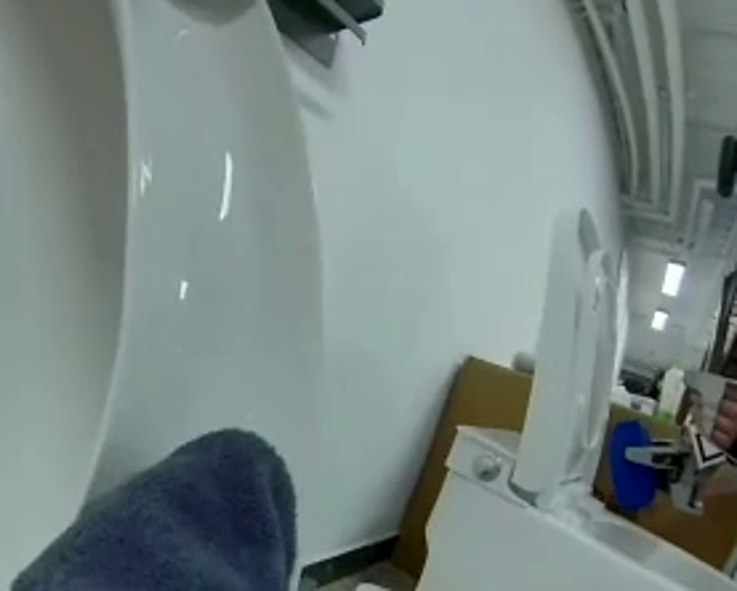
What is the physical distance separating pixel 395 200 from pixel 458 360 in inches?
21.29

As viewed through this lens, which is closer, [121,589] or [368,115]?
[121,589]

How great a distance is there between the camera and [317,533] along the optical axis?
786 mm

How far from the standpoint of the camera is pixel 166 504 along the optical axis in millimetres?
72

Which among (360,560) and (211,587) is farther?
(360,560)

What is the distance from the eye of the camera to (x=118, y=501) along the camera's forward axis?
0.068m

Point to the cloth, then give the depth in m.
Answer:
[179, 587], 0.059 m

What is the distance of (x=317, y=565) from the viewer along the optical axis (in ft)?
2.646

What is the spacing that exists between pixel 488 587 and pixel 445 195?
2.622ft

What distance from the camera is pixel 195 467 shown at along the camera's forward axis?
0.274ft

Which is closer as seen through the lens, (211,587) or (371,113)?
(211,587)

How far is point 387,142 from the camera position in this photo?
2.628ft

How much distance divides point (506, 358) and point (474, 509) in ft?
2.956

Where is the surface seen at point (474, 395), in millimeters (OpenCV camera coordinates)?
(297, 255, 1144)

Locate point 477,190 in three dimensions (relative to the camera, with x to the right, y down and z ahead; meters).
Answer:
(0.282, -0.270, 1.141)

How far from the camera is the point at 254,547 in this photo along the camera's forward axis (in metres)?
0.079

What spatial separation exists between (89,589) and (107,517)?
18mm

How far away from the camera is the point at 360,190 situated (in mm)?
746
